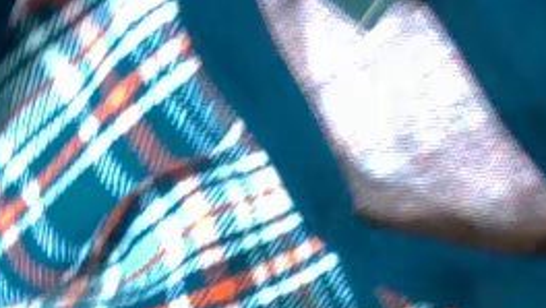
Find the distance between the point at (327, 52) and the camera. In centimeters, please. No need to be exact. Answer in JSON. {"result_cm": 17}
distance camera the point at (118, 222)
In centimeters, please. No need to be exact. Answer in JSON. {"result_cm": 19}
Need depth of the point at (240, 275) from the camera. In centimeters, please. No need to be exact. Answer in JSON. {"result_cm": 18}
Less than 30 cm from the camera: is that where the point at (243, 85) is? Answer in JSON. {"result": true}
